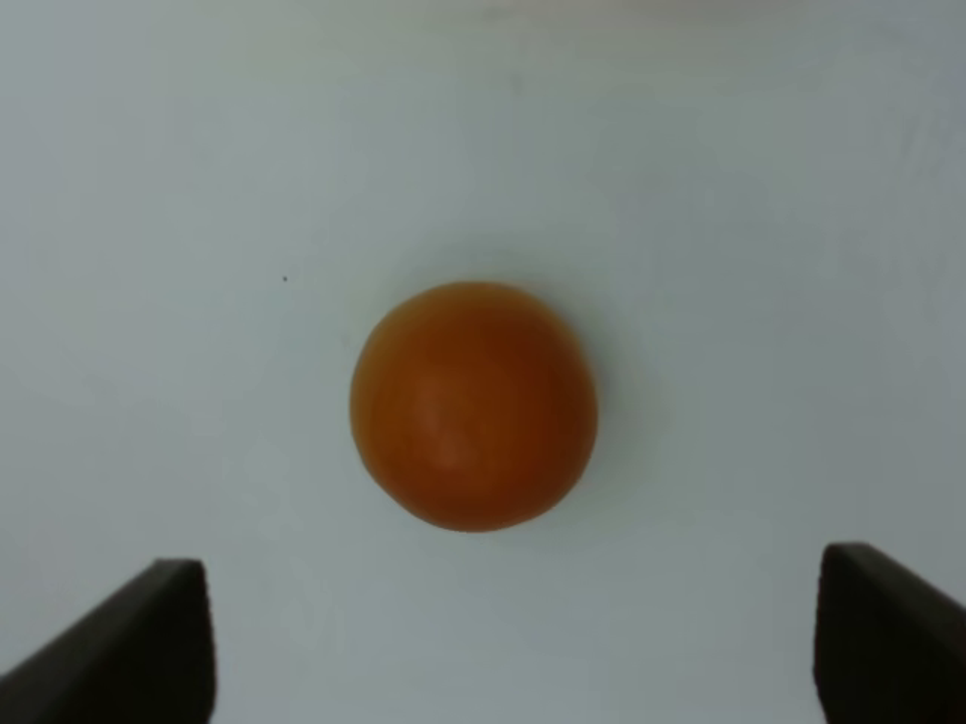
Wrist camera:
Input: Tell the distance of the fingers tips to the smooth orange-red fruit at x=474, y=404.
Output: 4.2 in
